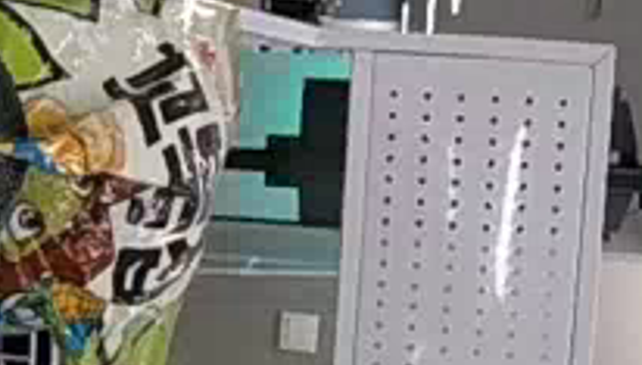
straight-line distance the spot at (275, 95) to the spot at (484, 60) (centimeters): 185.9
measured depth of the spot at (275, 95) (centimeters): 233.5
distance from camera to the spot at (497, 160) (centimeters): 52.7
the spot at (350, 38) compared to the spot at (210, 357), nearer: spot at (350, 38)
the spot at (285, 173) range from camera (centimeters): 143.9
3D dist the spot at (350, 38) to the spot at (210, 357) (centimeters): 196.4
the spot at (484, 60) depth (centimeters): 51.1
